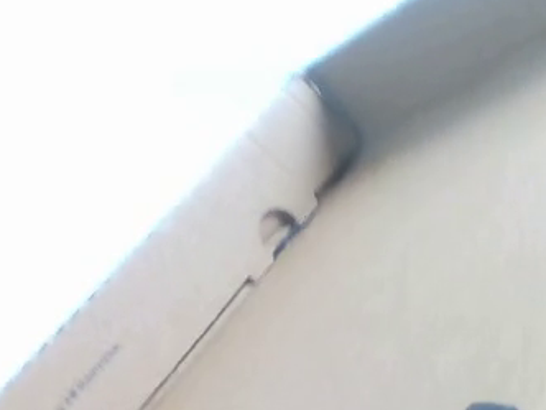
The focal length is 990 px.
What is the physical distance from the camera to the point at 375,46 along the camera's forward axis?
0.413m

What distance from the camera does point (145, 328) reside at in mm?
359

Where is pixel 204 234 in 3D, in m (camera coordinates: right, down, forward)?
(-0.026, 0.011, 0.383)

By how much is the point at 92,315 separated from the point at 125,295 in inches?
0.57

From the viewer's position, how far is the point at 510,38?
0.376 meters

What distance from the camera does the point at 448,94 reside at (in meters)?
0.403

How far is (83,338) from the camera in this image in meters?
0.344

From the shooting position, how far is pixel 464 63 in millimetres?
393

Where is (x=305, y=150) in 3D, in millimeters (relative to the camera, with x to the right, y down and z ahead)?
(14, -23, 424)

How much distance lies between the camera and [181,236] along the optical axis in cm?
37.6

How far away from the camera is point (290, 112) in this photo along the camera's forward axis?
421mm

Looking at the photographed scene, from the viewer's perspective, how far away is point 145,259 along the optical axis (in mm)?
365

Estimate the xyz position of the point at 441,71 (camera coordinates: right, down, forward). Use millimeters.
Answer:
(68, -54, 401)
